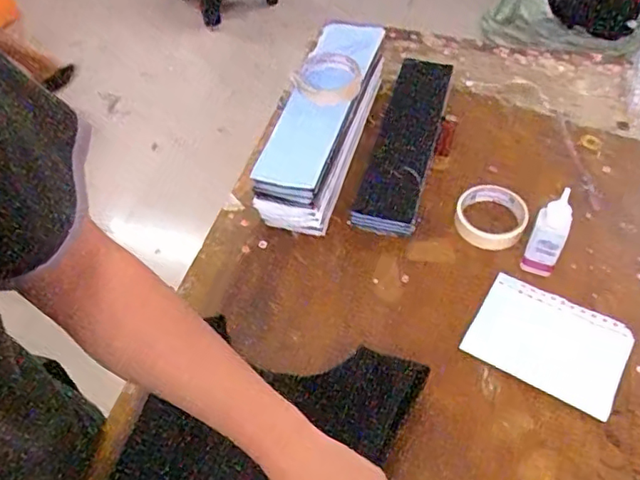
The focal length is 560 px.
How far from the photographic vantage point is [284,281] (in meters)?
0.71

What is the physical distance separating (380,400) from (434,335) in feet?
0.33

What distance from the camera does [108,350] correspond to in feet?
1.45

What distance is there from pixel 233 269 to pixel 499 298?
331 millimetres

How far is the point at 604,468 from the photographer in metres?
0.55

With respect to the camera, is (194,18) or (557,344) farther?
(194,18)

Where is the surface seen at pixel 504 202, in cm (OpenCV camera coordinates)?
(24.5, -5.0, 74.7)

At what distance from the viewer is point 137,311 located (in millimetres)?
437

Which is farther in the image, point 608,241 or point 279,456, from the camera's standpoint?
point 608,241

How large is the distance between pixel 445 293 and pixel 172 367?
364 mm

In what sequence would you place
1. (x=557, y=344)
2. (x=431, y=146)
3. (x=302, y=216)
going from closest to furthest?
1. (x=557, y=344)
2. (x=302, y=216)
3. (x=431, y=146)

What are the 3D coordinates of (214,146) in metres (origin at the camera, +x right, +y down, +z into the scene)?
(-0.395, -0.350, 2.093)

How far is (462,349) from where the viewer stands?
24.83 inches

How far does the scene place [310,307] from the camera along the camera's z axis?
69.3cm

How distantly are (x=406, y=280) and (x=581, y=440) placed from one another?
10.01 inches

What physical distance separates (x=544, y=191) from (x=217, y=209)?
153.9cm

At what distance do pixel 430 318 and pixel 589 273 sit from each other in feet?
0.69

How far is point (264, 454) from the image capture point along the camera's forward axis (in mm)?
429

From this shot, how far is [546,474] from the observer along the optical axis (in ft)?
1.82

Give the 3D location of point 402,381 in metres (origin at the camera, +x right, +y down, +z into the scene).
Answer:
(0.090, 0.154, 0.610)

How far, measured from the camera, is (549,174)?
2.624 feet

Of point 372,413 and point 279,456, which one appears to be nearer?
point 279,456

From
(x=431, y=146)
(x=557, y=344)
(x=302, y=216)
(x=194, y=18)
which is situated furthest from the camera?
(x=194, y=18)
